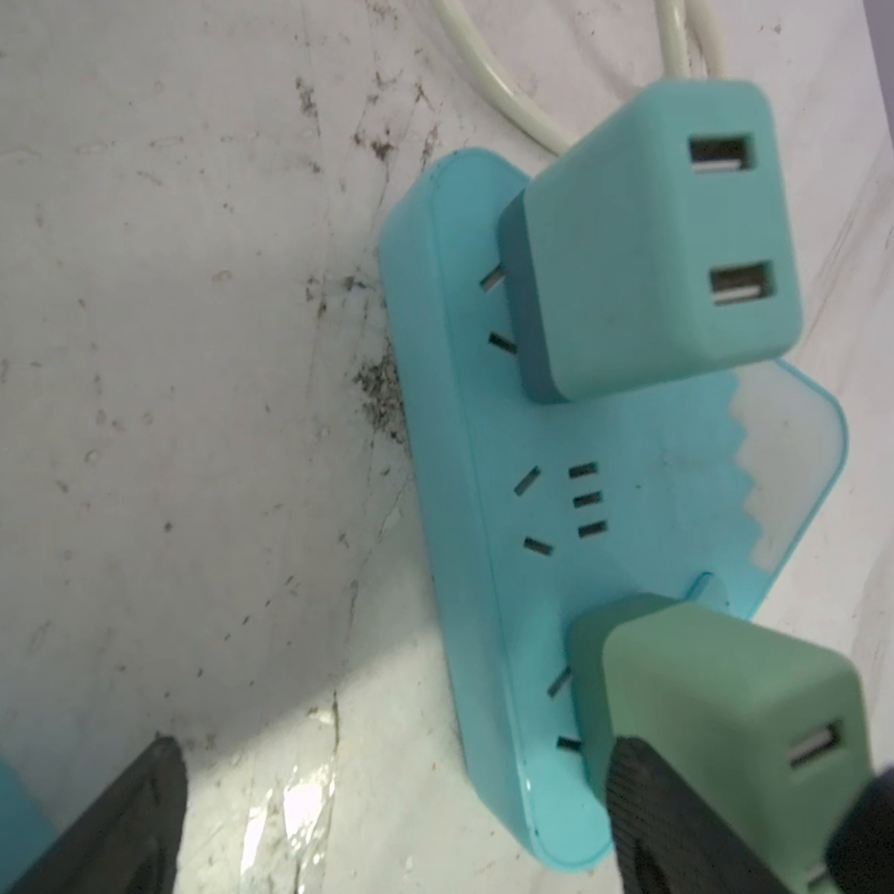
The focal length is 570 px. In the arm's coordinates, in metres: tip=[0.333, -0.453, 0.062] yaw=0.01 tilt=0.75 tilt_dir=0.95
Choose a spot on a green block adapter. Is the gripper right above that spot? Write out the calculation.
Green block adapter: at (741, 701)
Spot straight below the gripper: (313, 708)
Offset right in the picture ~ 0.041 m
Offset up in the picture ~ 0.015 m
Picture right, in the arm's axes = (cos(yaw), sin(yaw)) = (cos(0.01), sin(0.01)) = (1.000, 0.010)
Picture up, in the arm's axes = (-sin(yaw), cos(yaw)) = (-0.010, 1.000)
Move = offset right * picture right + offset up * picture up = 0.041 * (1.000, 0.010) + 0.015 * (-0.010, 1.000) = (0.041, 0.015) m
Target = tip + move = (0.333, -0.453) + (0.041, 0.015) = (0.374, -0.438) m
Length of the move = sqrt(0.041**2 + 0.015**2) = 0.044 m
Lined up (within 0.02 m)? 0.044 >= 0.02, so no
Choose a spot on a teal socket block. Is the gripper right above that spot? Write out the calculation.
Teal socket block: at (646, 245)
Spot straight below the gripper: (313, 708)
Offset right in the picture ~ 0.023 m
Offset up in the picture ~ 0.078 m
Picture right, in the arm's axes = (cos(yaw), sin(yaw)) = (cos(0.01), sin(0.01)) = (1.000, 0.010)
Picture up, in the arm's axes = (-sin(yaw), cos(yaw)) = (-0.010, 1.000)
Move = offset right * picture right + offset up * picture up = 0.023 * (1.000, 0.010) + 0.078 * (-0.010, 1.000) = (0.022, 0.078) m
Target = tip + move = (0.333, -0.453) + (0.022, 0.078) = (0.355, -0.375) m
Length of the move = sqrt(0.022**2 + 0.078**2) = 0.081 m
Lined up (within 0.02 m)? 0.081 >= 0.02, so no
